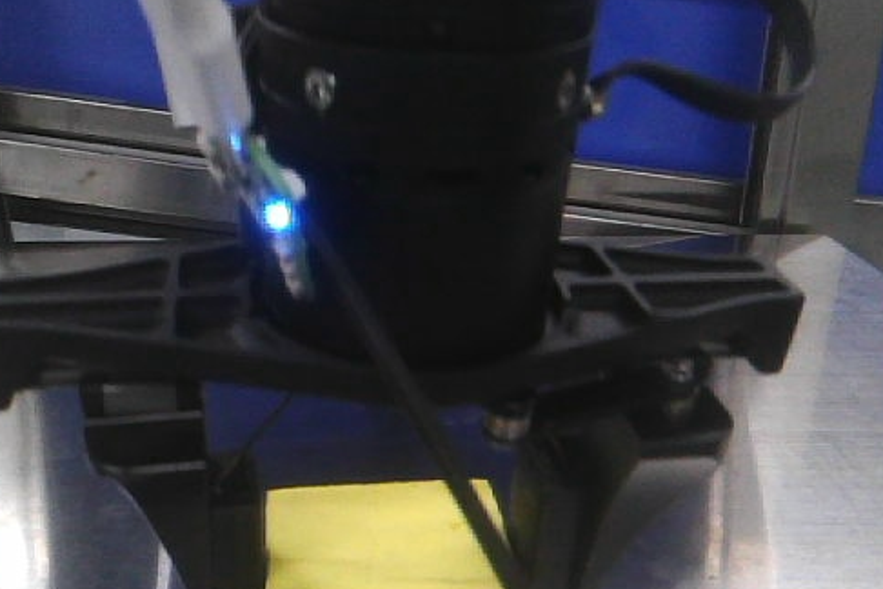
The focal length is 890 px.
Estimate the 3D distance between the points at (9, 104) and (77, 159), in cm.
8.0
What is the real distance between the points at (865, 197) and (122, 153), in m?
0.588
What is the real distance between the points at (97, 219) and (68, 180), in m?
0.085
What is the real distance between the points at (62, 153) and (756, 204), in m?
0.513
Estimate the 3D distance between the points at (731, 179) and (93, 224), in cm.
51.8
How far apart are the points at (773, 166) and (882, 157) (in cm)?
14.2
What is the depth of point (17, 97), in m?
0.681
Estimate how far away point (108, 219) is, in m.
0.739
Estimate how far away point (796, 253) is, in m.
0.655
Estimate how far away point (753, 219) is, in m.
0.669
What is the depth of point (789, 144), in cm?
63.1
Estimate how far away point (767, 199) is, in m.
0.652
